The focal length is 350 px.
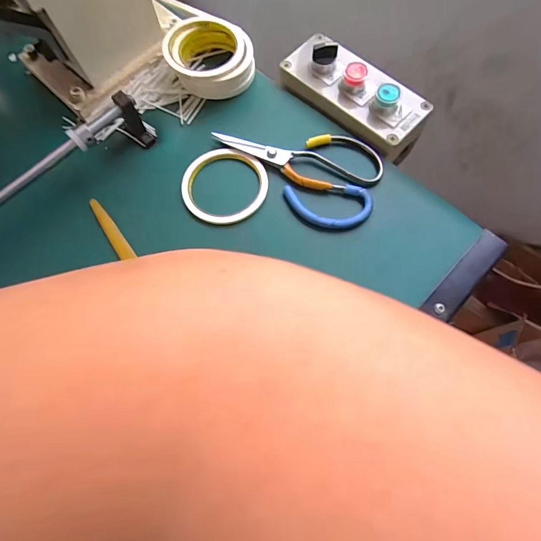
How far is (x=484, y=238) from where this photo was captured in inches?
13.80

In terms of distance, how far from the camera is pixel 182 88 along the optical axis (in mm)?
428

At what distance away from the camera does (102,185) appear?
384 mm

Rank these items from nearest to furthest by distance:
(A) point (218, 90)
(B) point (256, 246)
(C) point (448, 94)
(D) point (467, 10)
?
(B) point (256, 246), (A) point (218, 90), (D) point (467, 10), (C) point (448, 94)

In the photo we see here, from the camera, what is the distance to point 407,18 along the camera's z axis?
76.6 centimetres

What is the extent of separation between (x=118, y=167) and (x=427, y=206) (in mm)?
342

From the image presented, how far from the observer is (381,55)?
847 millimetres

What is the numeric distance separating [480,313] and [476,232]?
2.604 ft

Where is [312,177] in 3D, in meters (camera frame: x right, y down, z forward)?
(0.045, -0.100, 0.375)

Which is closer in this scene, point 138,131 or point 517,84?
point 138,131

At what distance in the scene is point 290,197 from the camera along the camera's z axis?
368mm

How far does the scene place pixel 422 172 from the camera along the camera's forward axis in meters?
1.156

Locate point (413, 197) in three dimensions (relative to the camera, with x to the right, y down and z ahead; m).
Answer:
(0.152, -0.077, 0.369)

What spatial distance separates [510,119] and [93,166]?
0.910 meters

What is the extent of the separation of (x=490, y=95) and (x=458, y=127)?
5.23 inches

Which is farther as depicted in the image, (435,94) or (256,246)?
(435,94)

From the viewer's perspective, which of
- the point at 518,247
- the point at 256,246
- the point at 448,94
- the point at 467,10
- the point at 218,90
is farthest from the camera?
the point at 518,247

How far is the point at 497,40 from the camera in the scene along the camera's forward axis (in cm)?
71.3

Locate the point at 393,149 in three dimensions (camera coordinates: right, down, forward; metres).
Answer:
(0.134, -0.132, 0.380)

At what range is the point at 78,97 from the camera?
406 mm

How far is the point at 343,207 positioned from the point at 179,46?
27.4cm

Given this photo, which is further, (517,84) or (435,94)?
(435,94)

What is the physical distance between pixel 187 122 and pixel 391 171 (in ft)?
0.797
